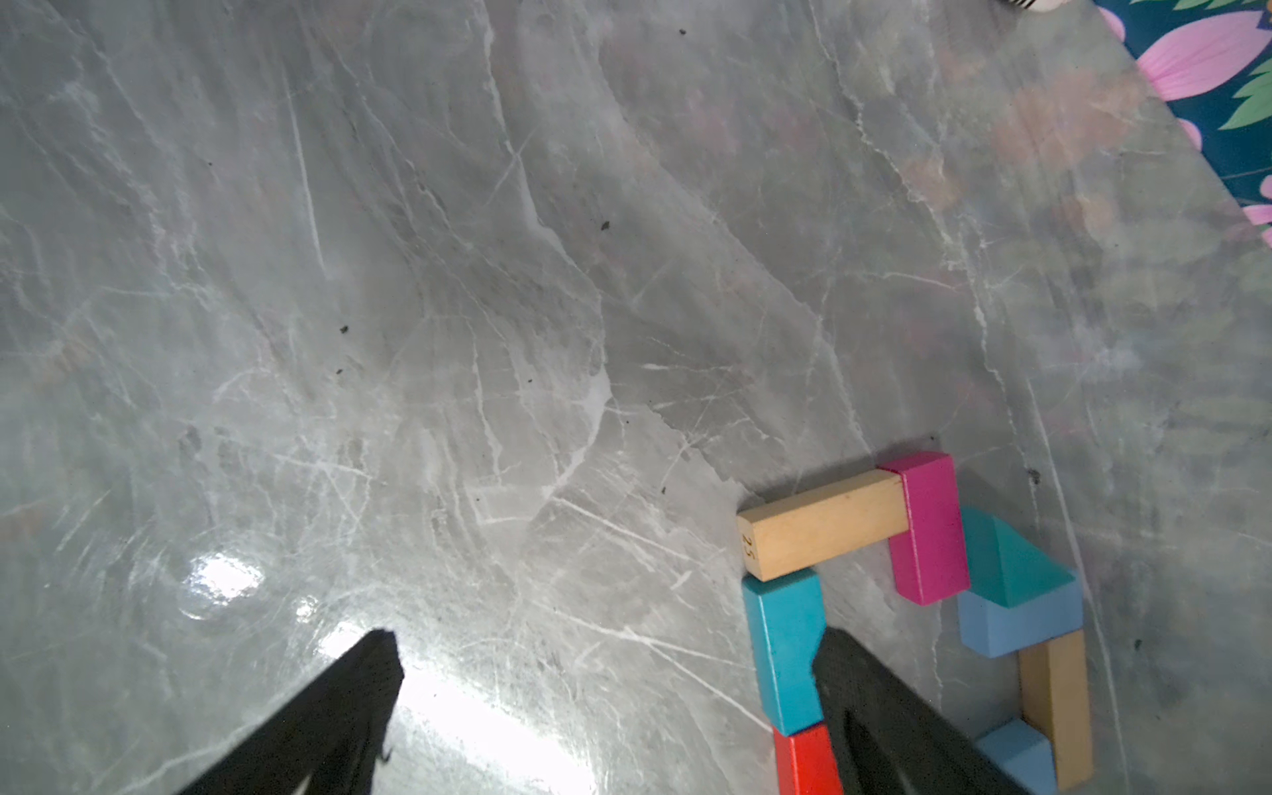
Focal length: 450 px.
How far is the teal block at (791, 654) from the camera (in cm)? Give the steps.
Actual size ~ 6.2 cm
Edge pixels: (780, 578), (802, 730)
Size in the image = sqrt((802 - 780)**2 + (730 - 578)**2) = 154 px
Depth = focal length * actual size / size in the image = 450 * 6.2 / 154 = 18.1 cm
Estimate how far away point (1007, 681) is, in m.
0.233
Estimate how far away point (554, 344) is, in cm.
17.7
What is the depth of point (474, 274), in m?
0.169
